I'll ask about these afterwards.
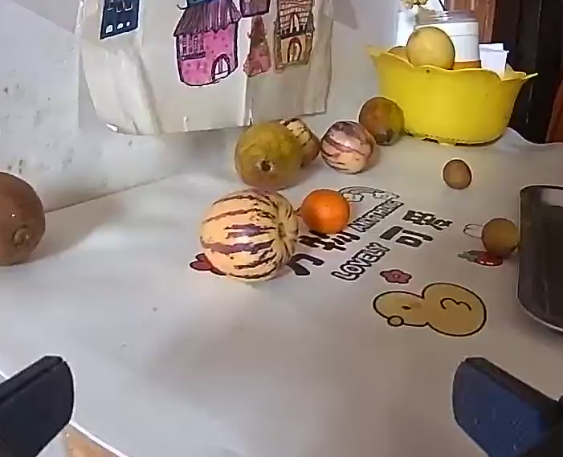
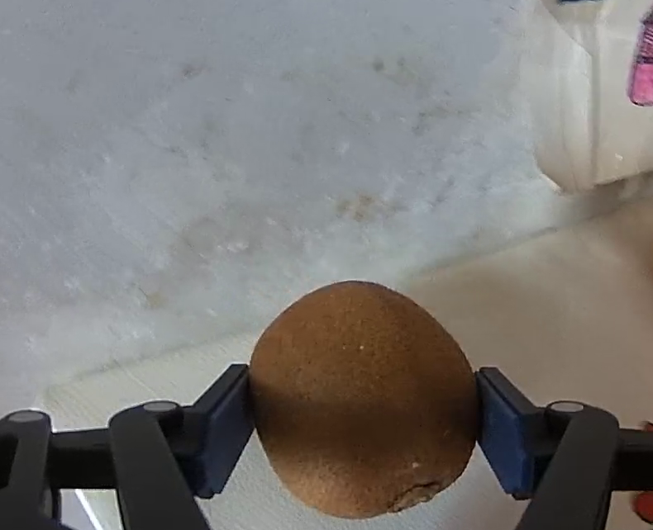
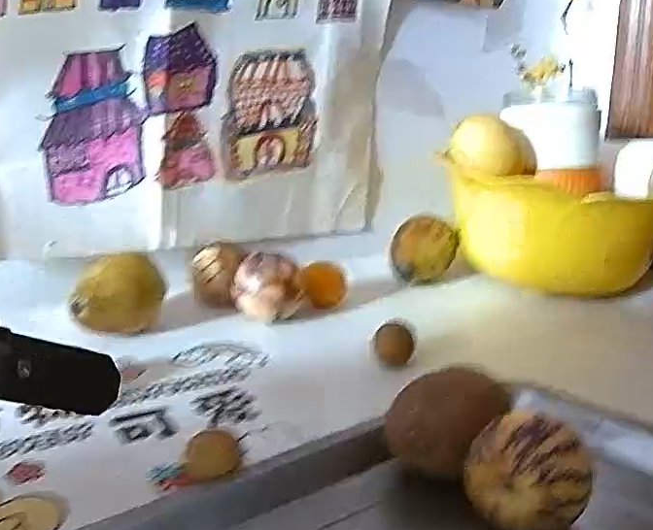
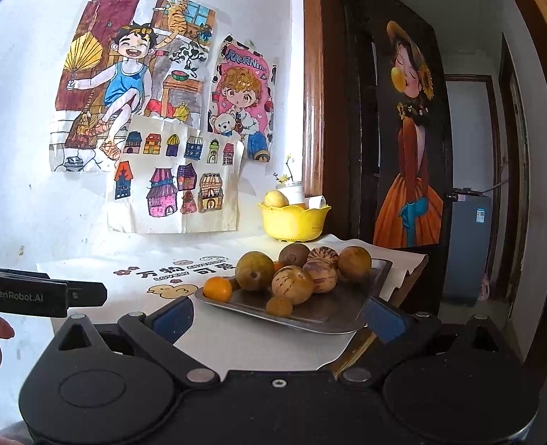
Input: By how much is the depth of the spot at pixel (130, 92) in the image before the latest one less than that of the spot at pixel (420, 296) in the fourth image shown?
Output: 803 millimetres
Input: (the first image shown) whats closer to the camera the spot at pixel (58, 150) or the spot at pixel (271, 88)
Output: the spot at pixel (58, 150)
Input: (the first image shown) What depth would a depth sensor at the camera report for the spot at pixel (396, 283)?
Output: 342 millimetres
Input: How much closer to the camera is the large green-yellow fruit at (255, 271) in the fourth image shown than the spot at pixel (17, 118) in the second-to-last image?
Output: 149 millimetres
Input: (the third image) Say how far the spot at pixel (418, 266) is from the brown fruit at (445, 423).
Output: 274 millimetres
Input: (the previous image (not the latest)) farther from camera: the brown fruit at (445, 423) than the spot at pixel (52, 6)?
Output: no
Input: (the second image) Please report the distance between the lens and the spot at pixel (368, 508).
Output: 129 millimetres
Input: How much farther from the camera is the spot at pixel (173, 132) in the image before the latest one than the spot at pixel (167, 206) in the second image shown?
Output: 370 millimetres
